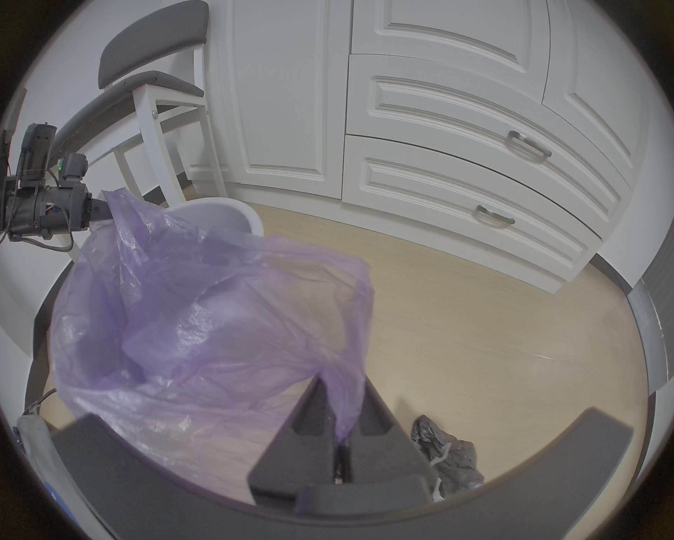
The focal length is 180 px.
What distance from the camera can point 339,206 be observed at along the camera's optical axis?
52.9 centimetres

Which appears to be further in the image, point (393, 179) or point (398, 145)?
point (393, 179)

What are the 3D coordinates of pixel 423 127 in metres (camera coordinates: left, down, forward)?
(-0.178, -0.293, 0.294)

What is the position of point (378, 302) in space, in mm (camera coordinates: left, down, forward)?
(-88, 69, 381)

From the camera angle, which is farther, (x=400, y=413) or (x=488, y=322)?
(x=488, y=322)

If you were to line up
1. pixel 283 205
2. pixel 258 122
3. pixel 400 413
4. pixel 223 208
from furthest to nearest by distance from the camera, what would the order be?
pixel 283 205 > pixel 258 122 > pixel 400 413 > pixel 223 208

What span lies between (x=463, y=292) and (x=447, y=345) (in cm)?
16.2

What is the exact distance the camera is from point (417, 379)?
0.274 m

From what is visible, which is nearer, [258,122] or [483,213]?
[483,213]

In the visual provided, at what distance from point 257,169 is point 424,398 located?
2.414ft

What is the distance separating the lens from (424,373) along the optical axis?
0.919ft

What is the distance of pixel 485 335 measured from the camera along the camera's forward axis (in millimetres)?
322

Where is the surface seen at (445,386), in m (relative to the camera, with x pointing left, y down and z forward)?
(-0.195, 0.207, 0.262)

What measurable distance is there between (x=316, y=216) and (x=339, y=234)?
121 mm

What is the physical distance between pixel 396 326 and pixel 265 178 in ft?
1.891

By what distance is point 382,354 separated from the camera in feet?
1.008

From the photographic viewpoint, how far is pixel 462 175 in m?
0.327

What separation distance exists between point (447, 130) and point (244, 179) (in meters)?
0.628

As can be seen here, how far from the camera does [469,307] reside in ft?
1.218

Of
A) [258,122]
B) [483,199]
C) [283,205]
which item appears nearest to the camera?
[483,199]

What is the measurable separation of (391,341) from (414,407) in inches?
4.91

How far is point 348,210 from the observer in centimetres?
52.6

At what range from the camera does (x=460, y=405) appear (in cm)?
23.6
